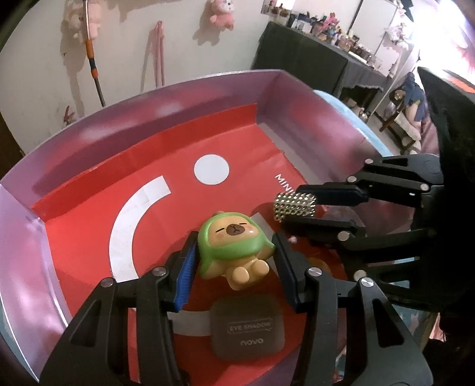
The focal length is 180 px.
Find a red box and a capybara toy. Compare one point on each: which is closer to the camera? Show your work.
Red box: at (89, 154), depth: about 11.3 cm
Capybara toy: at (234, 240), depth: about 9.3 cm
Comparison: 9.3 < 11.3
Closer: capybara toy
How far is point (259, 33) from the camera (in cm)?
97.1
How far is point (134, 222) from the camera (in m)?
0.130
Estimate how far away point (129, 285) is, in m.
0.066
